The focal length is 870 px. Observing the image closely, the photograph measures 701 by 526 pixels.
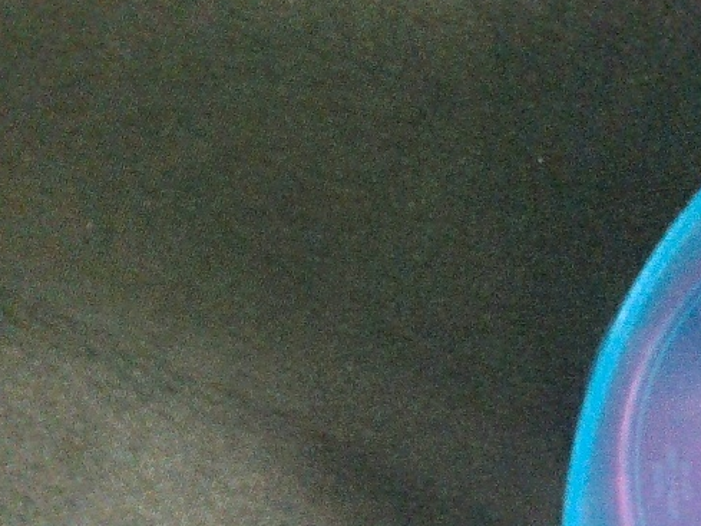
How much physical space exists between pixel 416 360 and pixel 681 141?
0.171 ft

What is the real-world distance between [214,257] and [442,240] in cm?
3.5

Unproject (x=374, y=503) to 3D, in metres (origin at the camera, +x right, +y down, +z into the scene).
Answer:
(0.004, 0.037, 0.134)

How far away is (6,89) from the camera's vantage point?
13.7 centimetres

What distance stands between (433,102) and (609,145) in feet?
0.090

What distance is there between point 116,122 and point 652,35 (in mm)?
83

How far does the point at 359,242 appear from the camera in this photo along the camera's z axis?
5.29 inches

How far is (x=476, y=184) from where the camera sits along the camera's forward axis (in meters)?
0.134

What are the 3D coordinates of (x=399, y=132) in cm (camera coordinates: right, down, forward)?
(0.8, -2.0, 13.4)

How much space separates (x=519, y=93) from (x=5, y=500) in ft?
0.332

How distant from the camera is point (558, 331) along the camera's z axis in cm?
13.3

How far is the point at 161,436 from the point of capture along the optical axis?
0.136 m

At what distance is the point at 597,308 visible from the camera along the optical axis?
133mm

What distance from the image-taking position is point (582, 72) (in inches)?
5.23

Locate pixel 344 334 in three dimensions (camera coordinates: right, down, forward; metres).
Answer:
(-0.001, 0.011, 0.135)

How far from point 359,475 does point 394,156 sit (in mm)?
49

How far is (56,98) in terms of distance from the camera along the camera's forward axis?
0.447ft

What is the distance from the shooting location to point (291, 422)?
13.5 centimetres
